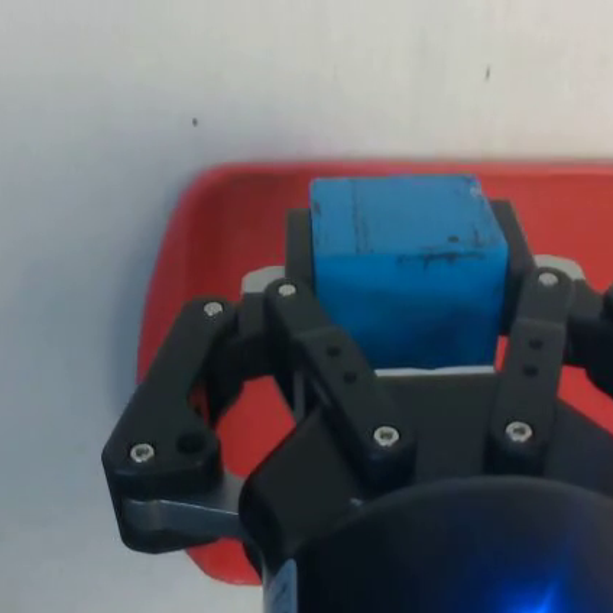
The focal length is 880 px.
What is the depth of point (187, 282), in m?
0.369
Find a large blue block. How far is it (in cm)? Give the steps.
Pixel: (396, 282)
Opposite edges: (316, 275), (505, 270)
Apparent span = √((505 - 316)² + (275 - 270)²) = 189 px
Real span ≈ 4.0 cm
Depth = focal length × real span / apparent span = 880 × 4.0 / 189 = 18.6 cm
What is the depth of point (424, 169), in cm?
35.9
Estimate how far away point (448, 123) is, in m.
0.351
